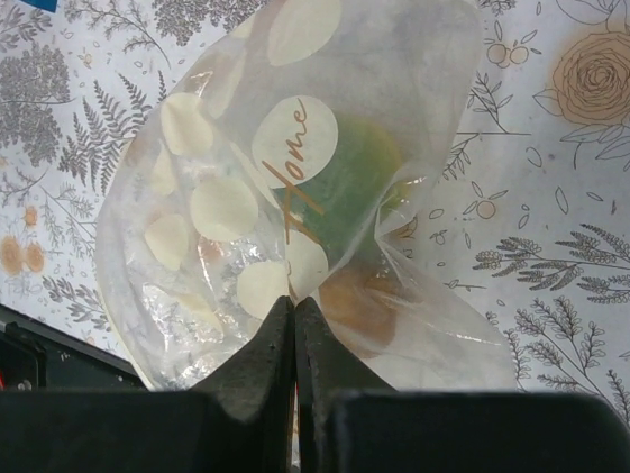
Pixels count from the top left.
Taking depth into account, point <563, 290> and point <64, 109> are 39.8 cm apart.
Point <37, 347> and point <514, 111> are 45.3 cm apart.
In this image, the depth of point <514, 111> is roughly 24.2 cm.
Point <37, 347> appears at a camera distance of 45.2 cm.
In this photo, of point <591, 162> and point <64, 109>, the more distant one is point <64, 109>.
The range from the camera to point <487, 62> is 24.6 cm.
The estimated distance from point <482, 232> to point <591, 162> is 5.8 cm.
